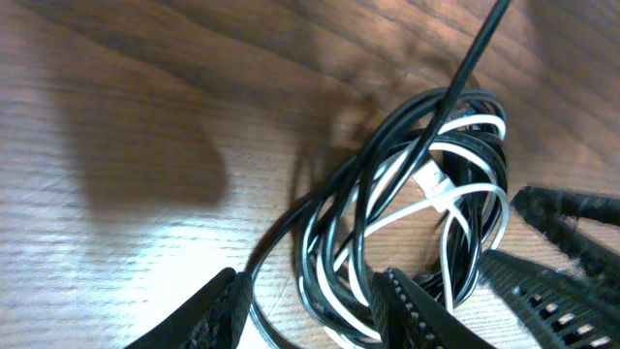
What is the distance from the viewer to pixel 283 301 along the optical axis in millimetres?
140

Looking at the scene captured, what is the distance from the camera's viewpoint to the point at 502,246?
19.7 cm

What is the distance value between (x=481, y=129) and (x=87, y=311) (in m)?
0.17

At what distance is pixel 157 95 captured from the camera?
10.0 cm

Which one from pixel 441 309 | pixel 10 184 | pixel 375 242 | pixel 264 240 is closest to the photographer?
pixel 441 309

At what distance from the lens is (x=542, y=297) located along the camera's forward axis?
0.370 ft

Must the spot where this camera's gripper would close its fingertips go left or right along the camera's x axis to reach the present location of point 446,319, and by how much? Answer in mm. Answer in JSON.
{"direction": "right", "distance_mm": 28}

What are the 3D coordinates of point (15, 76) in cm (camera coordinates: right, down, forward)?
(-8.1, -2.7, 8.5)

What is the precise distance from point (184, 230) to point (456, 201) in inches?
4.94

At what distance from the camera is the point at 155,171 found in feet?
0.35

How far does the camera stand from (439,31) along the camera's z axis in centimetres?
13.8

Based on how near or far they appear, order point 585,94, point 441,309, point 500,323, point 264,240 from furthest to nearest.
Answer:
1. point 500,323
2. point 585,94
3. point 264,240
4. point 441,309

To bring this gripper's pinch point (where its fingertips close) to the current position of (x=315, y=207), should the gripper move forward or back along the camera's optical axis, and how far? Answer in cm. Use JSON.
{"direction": "forward", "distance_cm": 3.2}

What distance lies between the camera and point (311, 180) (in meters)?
0.13

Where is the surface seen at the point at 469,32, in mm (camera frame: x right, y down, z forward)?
(72, -66, 144)

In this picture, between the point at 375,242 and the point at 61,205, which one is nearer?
the point at 61,205

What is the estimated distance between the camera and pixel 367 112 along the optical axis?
0.13 metres

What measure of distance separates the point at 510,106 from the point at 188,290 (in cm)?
18.0

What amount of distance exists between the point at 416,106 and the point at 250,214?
7.7 centimetres

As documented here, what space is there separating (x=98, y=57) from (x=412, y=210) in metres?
0.13

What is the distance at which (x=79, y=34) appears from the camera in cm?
8.9

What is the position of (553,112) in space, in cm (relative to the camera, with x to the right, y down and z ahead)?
(14.2, -3.7, 18.4)

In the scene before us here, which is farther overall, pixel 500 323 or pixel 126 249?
pixel 500 323

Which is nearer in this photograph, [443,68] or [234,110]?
[234,110]

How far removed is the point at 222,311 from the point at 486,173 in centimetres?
13.3

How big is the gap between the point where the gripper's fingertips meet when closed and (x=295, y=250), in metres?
0.04

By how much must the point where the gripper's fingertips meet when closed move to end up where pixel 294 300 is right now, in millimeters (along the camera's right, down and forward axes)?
(-8, 23, 47)
